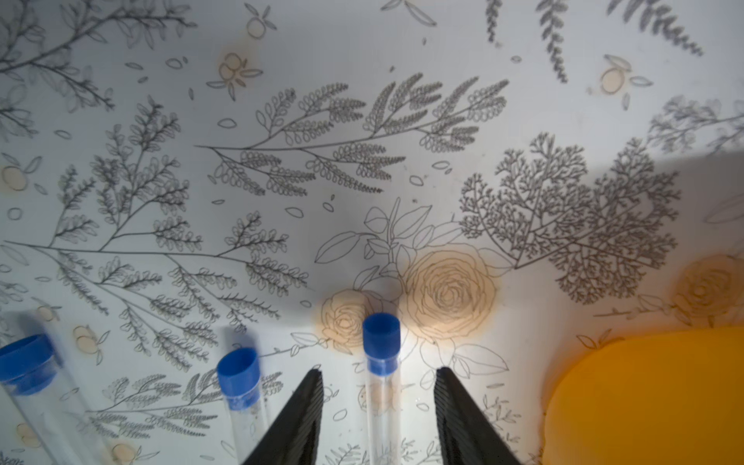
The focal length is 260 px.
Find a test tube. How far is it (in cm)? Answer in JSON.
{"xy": [381, 326], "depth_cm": 10.3}
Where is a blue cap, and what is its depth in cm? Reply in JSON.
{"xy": [238, 372], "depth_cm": 10.4}
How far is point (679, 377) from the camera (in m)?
0.09
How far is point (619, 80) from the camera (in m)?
0.09
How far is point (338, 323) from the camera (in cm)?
11.3
